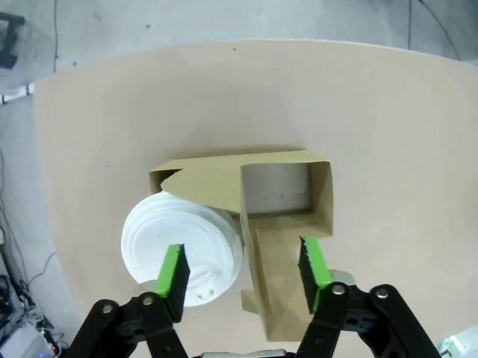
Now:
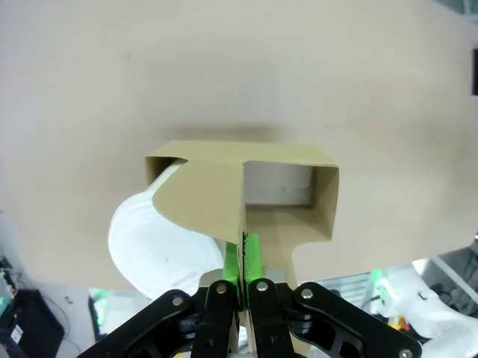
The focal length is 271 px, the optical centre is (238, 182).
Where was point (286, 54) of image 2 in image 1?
[410, 161]
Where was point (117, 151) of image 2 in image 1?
[240, 274]
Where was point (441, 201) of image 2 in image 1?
out of view
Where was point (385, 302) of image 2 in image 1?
[452, 354]
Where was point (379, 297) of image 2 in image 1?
[447, 351]
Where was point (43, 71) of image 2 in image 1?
[135, 181]
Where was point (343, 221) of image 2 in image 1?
[440, 302]
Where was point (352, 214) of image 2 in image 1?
[446, 295]
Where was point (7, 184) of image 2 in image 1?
[89, 299]
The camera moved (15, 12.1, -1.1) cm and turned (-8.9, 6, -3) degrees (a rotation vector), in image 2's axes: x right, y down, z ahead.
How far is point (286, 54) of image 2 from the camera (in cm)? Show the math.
Same point in image 1: (410, 161)
Lens distortion: too large to triangulate
Depth by eye ≈ 37.7 cm
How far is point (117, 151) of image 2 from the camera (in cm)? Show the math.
Same point in image 1: (240, 274)
Lens distortion: too large to triangulate
Depth by eye ≈ 39.8 cm
